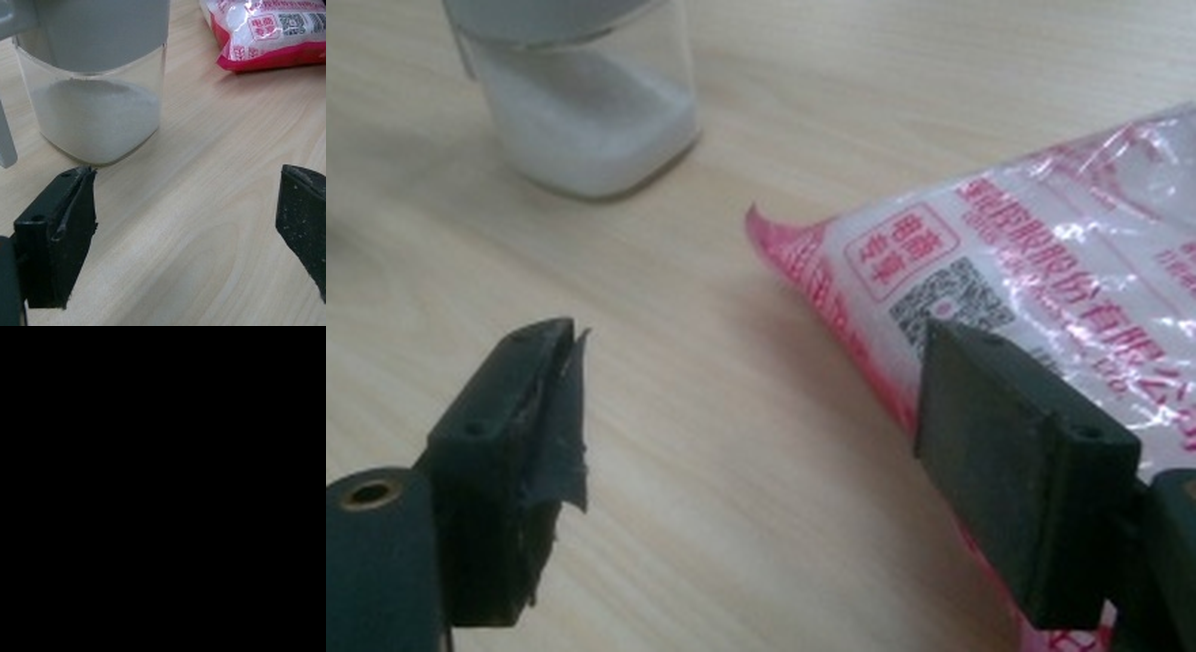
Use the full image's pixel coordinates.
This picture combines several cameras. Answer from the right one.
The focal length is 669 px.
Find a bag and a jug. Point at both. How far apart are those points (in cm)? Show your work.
Bag: at (1111, 286), depth ≈ 13.3 cm
Jug: at (576, 69), depth ≈ 23.4 cm
Offset across the image ≈ 14.9 cm
Depth offset = 23.4 - 13.3 = 10.1 cm
Distance = √(offset across the image² + depth offset²) = √(14.9² + 10.1²) = 18.0 cm
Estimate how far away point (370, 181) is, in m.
0.307
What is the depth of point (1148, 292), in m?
0.130
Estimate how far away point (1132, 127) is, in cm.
16.7
